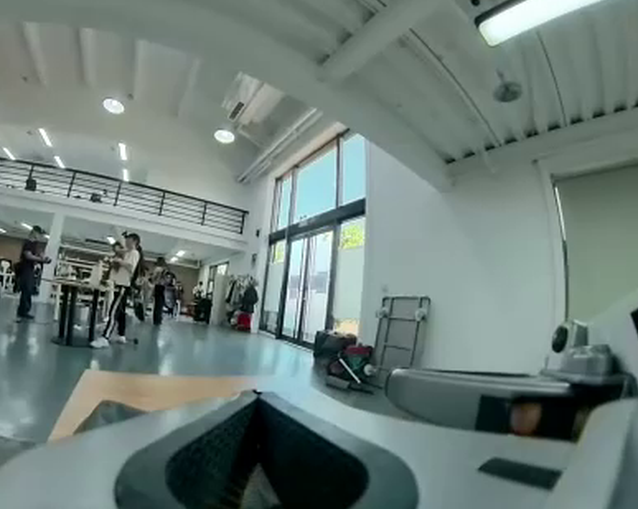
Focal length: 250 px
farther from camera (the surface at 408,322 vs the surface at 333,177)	the surface at 333,177
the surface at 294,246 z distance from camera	597 centimetres
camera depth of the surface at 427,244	316 centimetres
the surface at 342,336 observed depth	363 centimetres
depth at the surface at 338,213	489 centimetres
